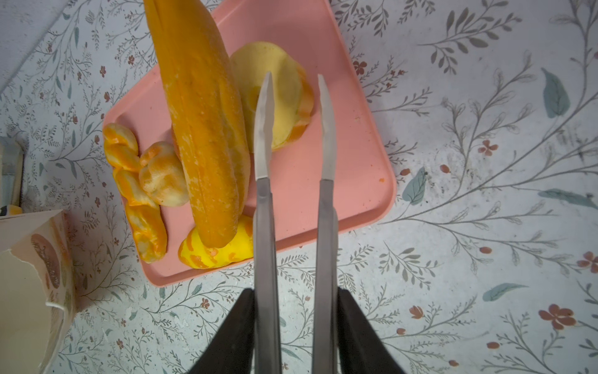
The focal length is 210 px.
which way does the yellow loaf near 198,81 move in the image to get to the pink tray near 293,24, up or down?
up
If the yellow loaf stays put, which way does the pink tray near 293,24 go to reach it, right or left?
left
depth check: moving the yellow loaf to the pink tray near 293,24, does it go closer to the camera or farther from it?
farther
